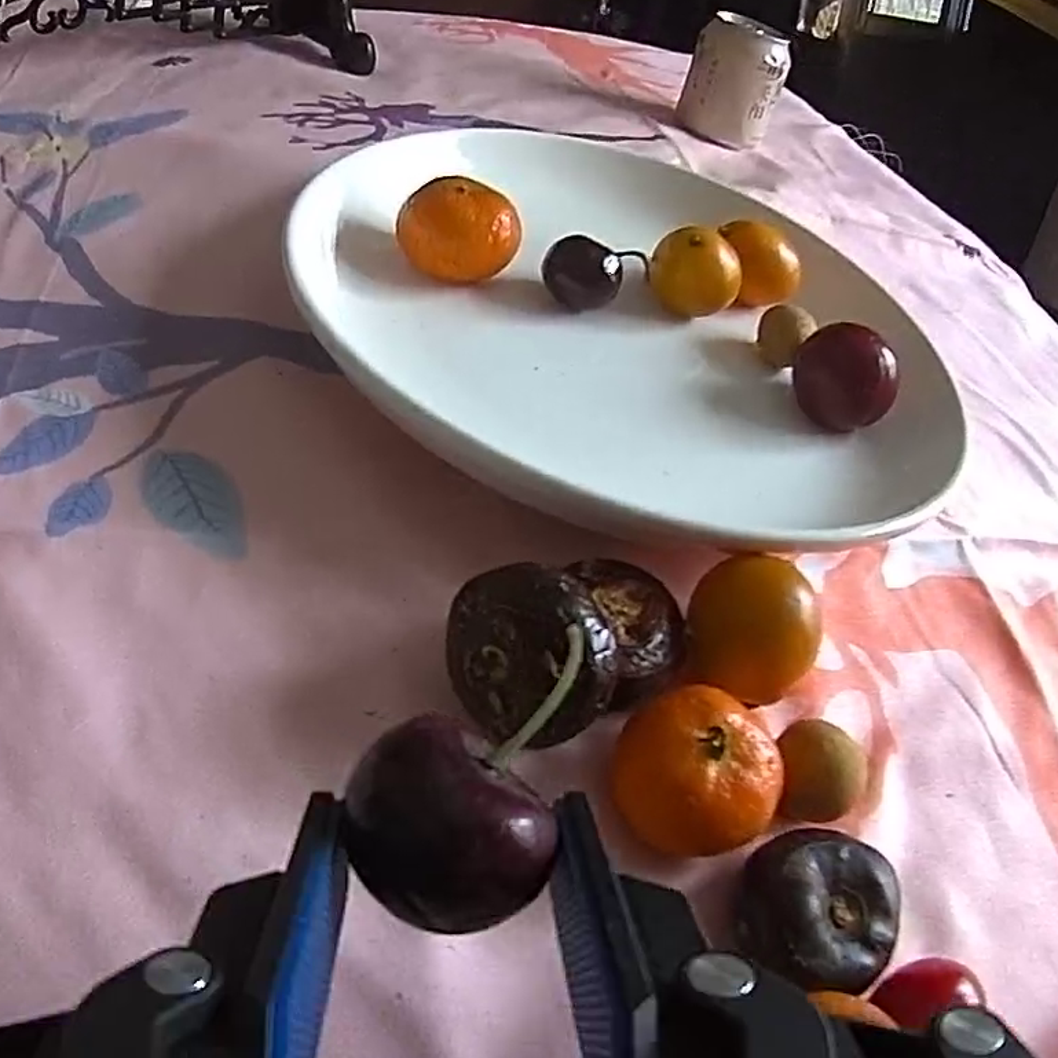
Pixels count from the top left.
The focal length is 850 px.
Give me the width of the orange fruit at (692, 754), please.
36 mm

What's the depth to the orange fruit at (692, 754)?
168 mm

